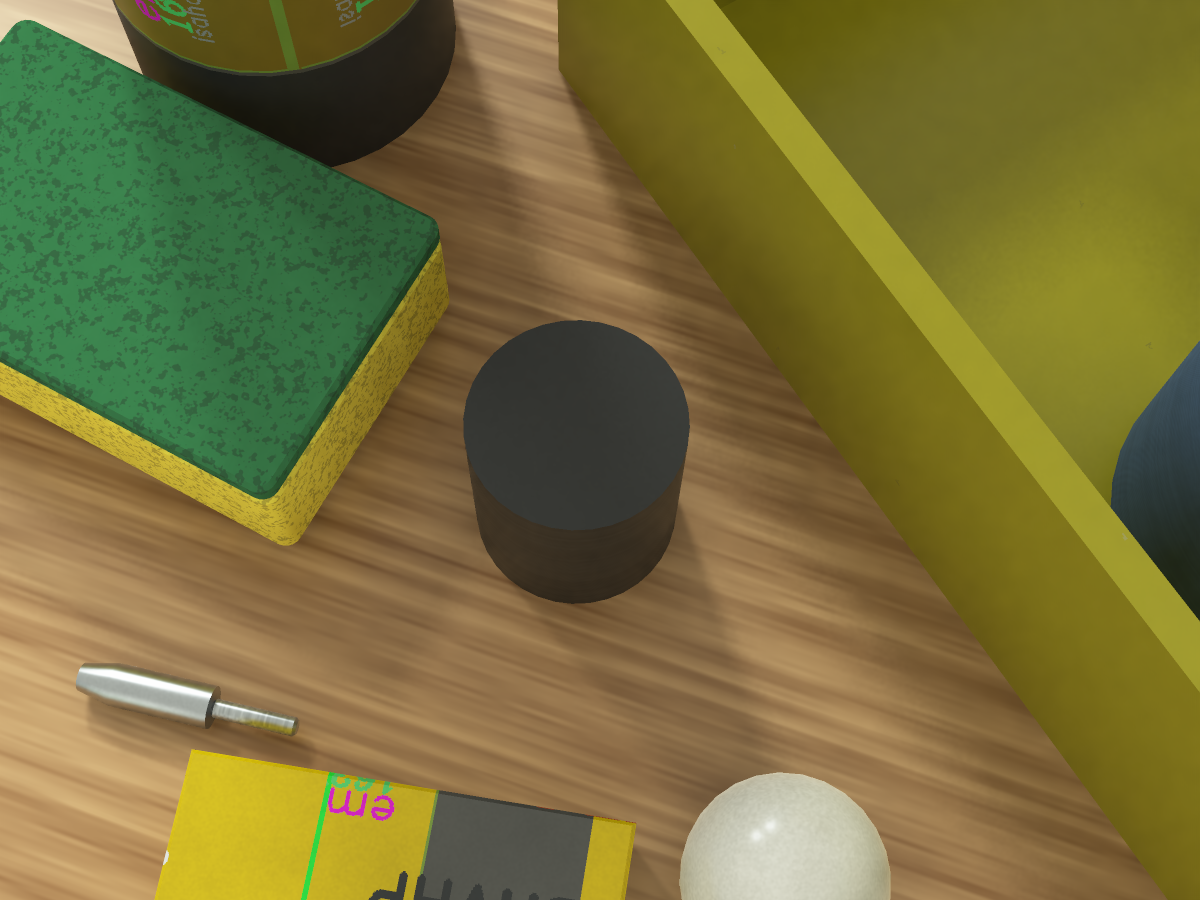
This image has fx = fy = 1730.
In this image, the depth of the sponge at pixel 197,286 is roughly 35.3 cm.
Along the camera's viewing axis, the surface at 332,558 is 37.1 cm out.
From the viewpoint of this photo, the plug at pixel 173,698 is 35.1 cm away.
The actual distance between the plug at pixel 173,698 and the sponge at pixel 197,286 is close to 8.4 cm.
